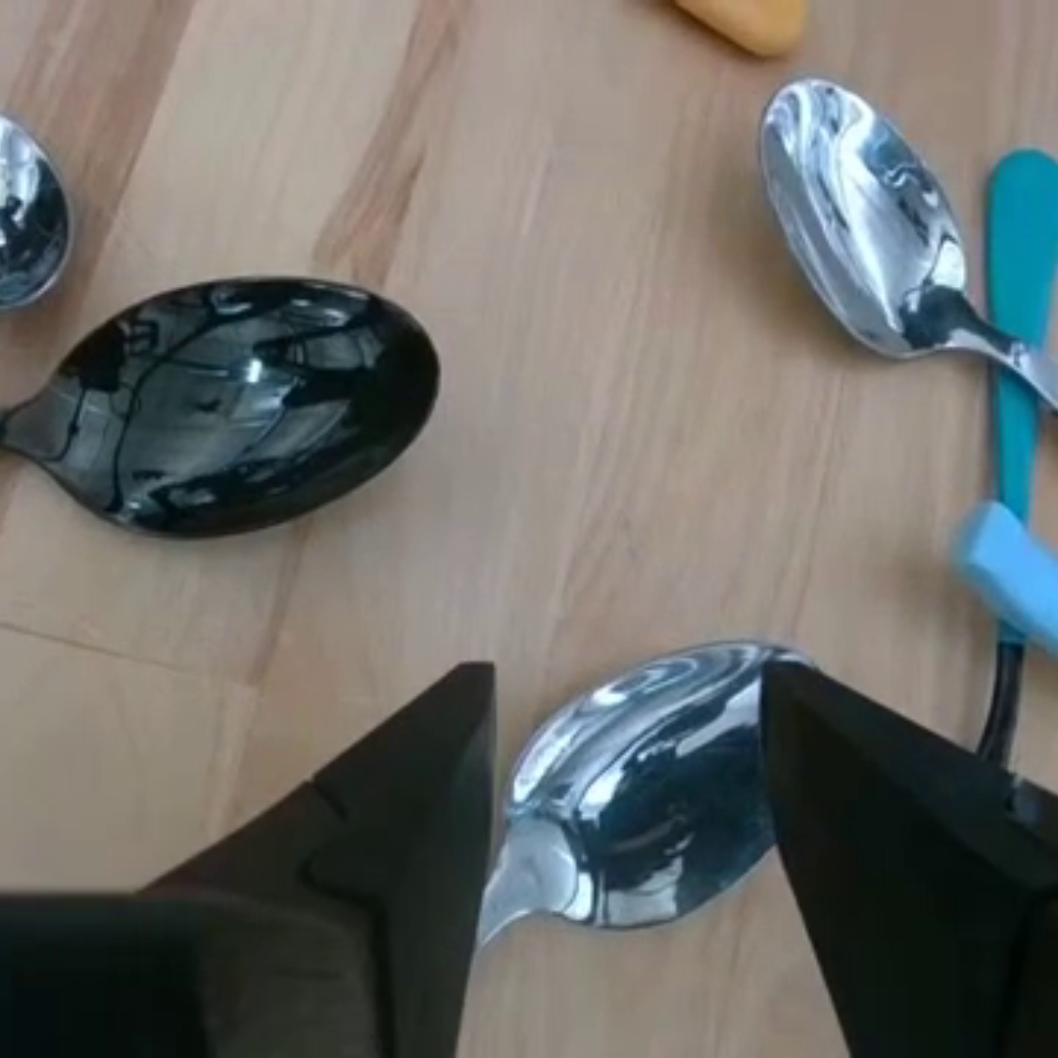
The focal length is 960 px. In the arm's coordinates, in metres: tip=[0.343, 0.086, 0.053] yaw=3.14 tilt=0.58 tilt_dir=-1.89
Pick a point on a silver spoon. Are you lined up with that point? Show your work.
Silver spoon: pixel (639, 780)
Spot straight below the gripper: (525, 702)
Gap right in the picture ≈ 0.016 m
Gap up in the picture ≈ -0.013 m
Picture right, in the arm's axes = (cos(yaw), sin(yaw)) = (cos(3.14), sin(3.14)) = (-1.000, 0.002)
Picture up, in the arm's axes = (-sin(yaw), cos(yaw)) = (-0.002, -1.000)
Move = gap right × picture right + gap up × picture up = 0.016 × (-1.000, 0.002) + (-0.013) × (-0.002, -1.000) = (-0.016, 0.013) m
Target = tip + move = (0.343, 0.086) + (-0.016, 0.013) = (0.327, 0.099) m
Length of the move = √((-0.016)² + 0.013²) = 0.021 m
Lined up (within 0.02 m)? 0.021 ≥ 0.02, so no
